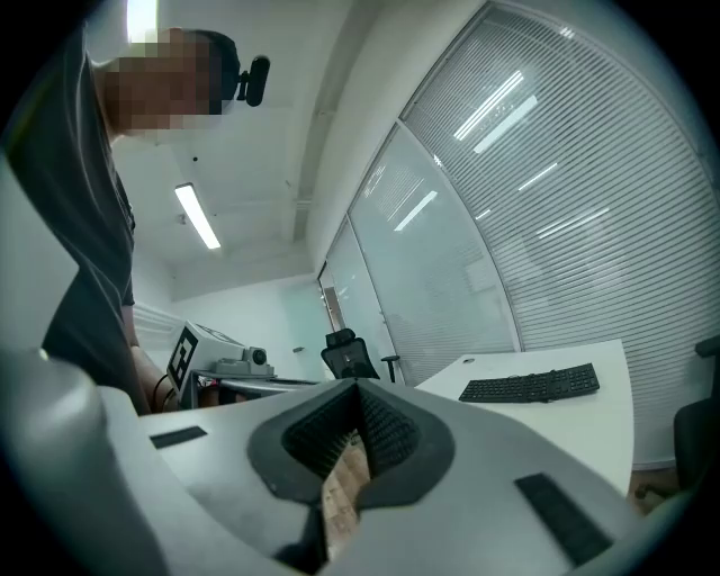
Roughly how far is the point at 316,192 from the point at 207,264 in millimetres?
2645

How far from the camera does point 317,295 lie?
3.327 m

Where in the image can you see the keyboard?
(530,386)

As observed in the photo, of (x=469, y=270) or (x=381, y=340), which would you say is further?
(x=381, y=340)

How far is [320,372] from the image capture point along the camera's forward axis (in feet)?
9.327

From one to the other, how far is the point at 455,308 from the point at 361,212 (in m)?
1.207

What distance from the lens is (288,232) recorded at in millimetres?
3225

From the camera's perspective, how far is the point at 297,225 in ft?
10.399

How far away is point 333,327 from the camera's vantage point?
320.2 centimetres

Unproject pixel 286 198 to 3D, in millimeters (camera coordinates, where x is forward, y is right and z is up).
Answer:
(2481, -1236, 1505)

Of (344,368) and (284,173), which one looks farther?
(284,173)

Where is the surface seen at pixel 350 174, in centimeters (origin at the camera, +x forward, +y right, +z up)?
(152.9, -10.8, 116.2)

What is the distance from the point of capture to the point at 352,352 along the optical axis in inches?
67.84

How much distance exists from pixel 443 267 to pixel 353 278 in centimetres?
117.9

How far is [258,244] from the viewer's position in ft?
10.656

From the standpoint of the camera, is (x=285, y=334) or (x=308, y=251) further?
(x=308, y=251)

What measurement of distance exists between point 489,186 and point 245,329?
141.63 inches

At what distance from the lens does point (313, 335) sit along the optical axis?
3.036 metres
